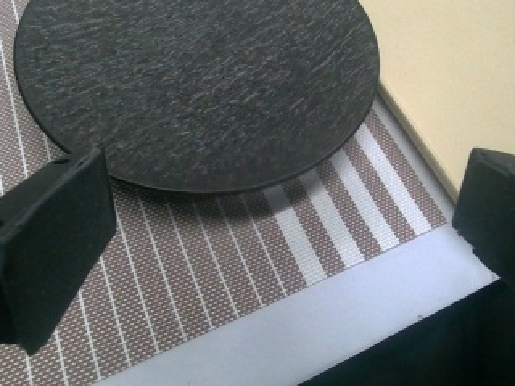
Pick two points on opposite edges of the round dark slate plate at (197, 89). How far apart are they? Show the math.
Actual span ≈ 18.3 cm
Opposite edges: (23, 96), (374, 96)
Span in pixels = 374 − 23 = 351 px
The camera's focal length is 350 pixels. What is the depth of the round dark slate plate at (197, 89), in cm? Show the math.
Depth = focal length × actual span ÷ span in pixels = 350 × 18.3 ÷ 351 = 18.2 cm
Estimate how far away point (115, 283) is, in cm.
15.7
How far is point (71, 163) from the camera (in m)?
0.07
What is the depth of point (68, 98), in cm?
17.9
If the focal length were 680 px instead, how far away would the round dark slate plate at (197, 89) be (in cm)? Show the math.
Depth = focal length × actual span ÷ span in pixels = 680 × 18.3 ÷ 351 = 35.5 cm
